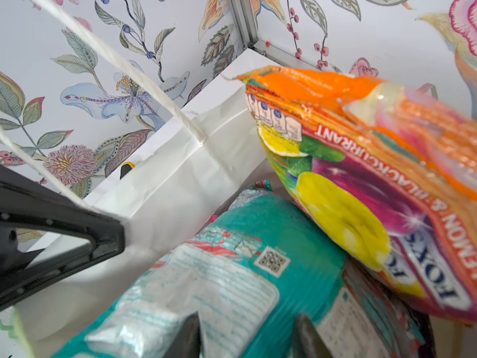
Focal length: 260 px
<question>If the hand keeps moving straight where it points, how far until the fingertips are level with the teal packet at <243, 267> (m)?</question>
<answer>0.02 metres.</answer>
